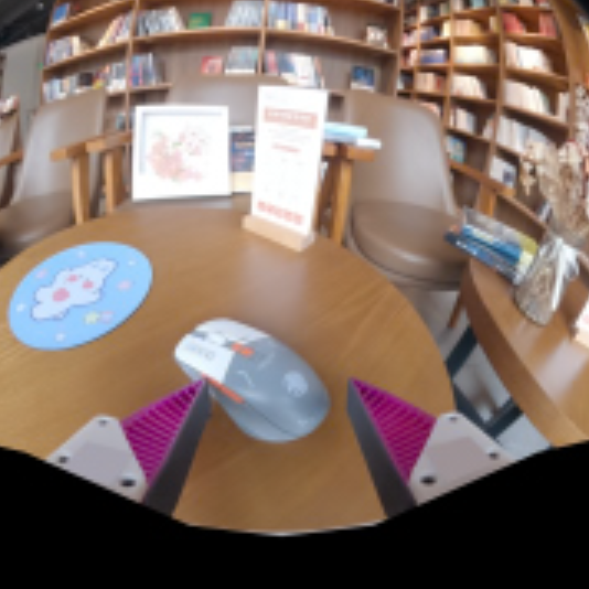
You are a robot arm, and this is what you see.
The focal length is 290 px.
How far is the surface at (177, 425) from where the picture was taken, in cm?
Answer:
It's roughly 10.8 cm from the lens.
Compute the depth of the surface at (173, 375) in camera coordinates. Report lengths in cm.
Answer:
Approximately 21.5 cm.
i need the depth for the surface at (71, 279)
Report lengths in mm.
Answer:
Roughly 277 mm from the viewpoint.
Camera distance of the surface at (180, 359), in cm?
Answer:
That's 20.6 cm.
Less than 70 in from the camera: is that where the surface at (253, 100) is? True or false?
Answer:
True
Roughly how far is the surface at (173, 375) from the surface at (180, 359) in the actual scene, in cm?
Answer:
Roughly 2.1 cm in a straight line.
